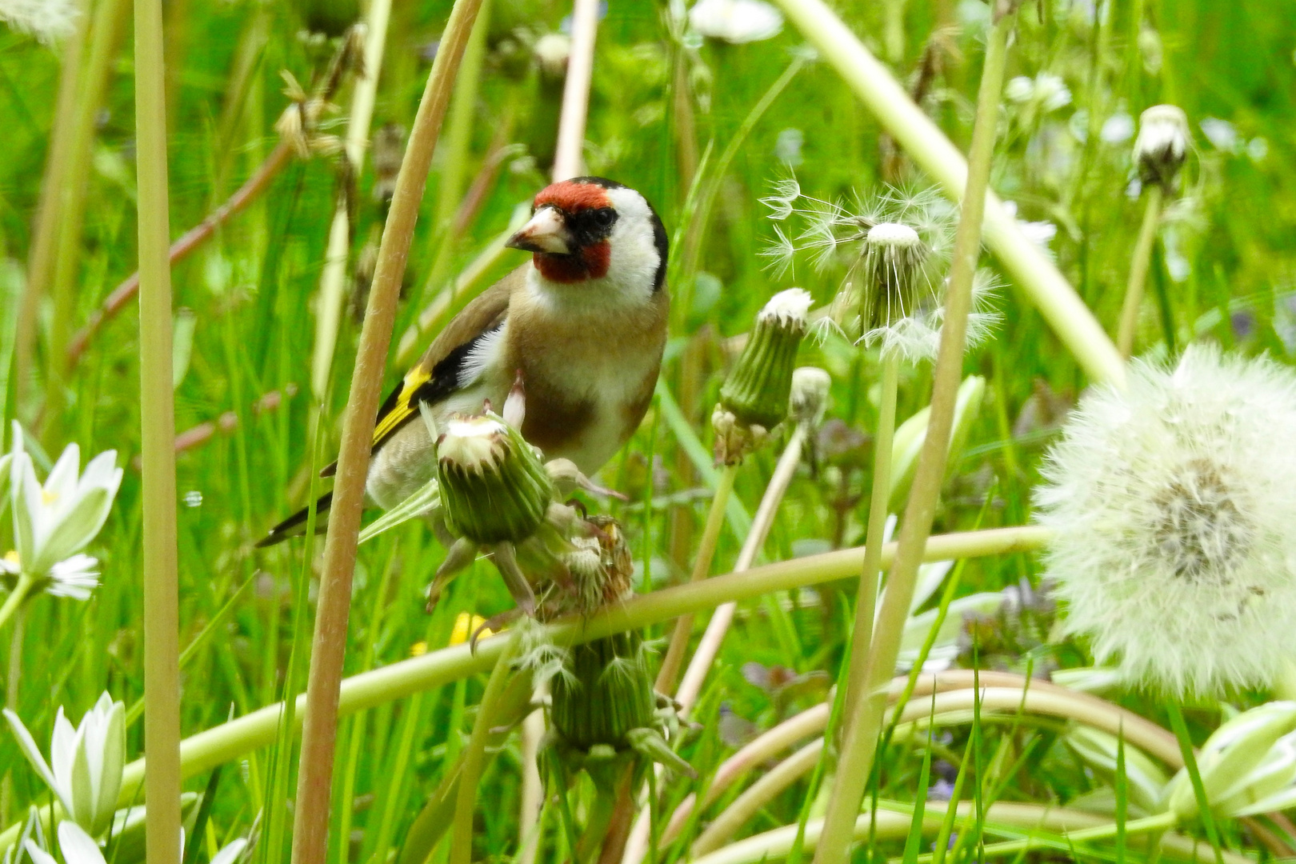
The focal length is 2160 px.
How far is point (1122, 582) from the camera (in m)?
0.264
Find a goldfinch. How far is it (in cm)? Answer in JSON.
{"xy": [541, 341], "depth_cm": 39.3}
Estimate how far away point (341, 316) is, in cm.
39.8
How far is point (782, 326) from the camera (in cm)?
28.7
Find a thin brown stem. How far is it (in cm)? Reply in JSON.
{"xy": [182, 248], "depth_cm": 43.7}
